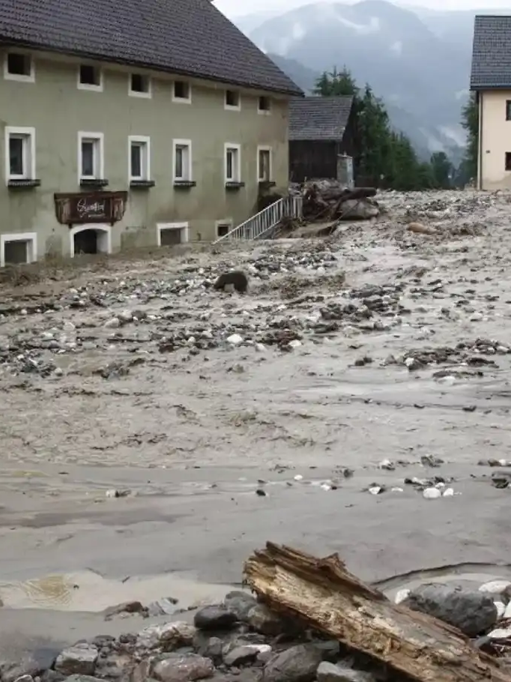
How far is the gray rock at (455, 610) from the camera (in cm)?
457.8
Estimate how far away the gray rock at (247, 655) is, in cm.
447.3
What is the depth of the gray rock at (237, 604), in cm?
497.3
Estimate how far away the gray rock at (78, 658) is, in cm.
460.2
